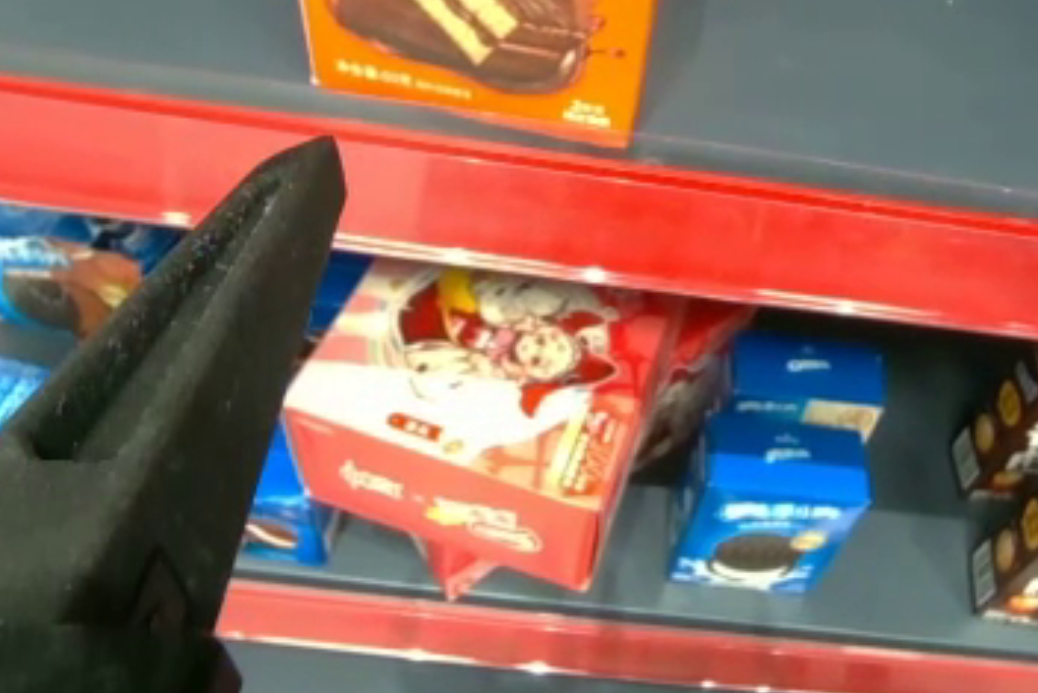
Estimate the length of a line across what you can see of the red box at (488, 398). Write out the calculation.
Physical span ≈ 15.6 cm
Opposite edges: (321, 342), (635, 447)
Span in the image = √((635 - 321)² + (447 - 342)²) = 331 px
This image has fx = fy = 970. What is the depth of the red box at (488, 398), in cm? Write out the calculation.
Depth = focal length · physical span / span in the image = 970 · 15.6 / 331 = 45.7 cm
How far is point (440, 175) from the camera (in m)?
0.297
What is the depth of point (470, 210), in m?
0.305
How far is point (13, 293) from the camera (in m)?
0.656
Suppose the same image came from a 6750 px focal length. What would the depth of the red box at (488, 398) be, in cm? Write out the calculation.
Depth = focal length · physical span / span in the image = 6750 · 15.6 / 331 = 318.1 cm
